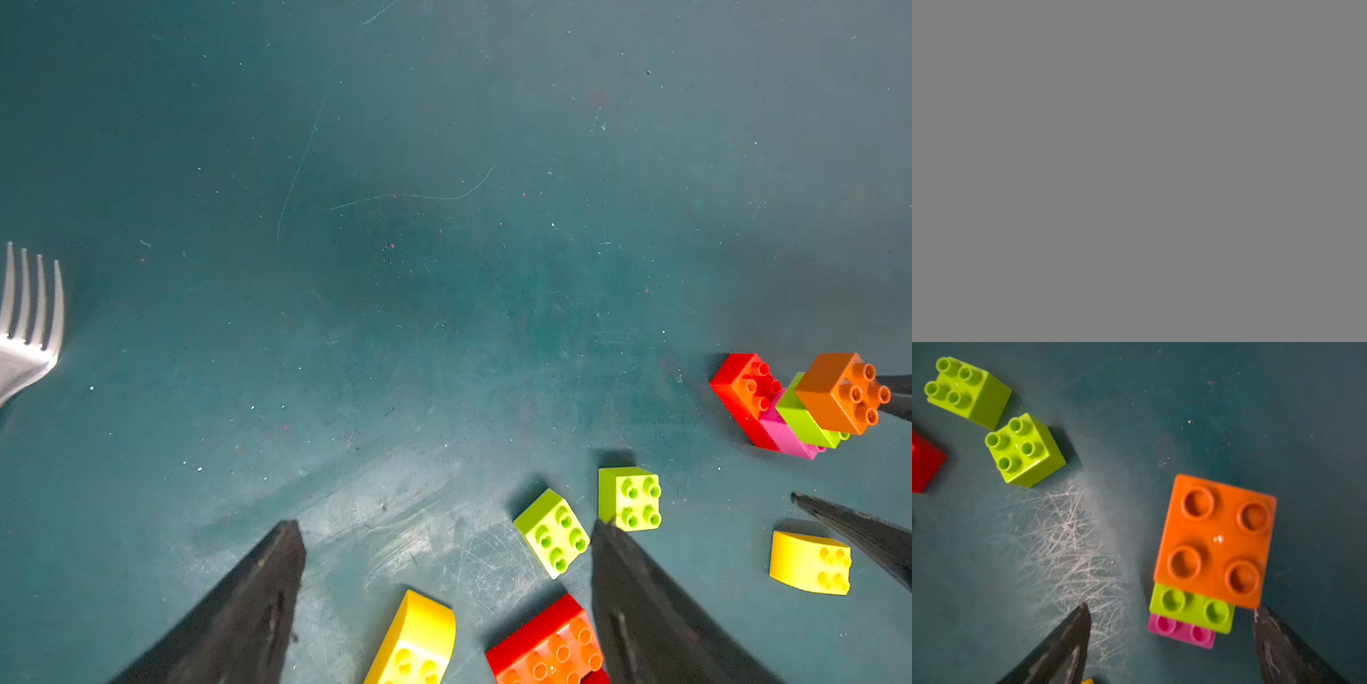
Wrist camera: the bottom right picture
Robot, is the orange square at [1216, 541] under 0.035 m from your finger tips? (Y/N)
N
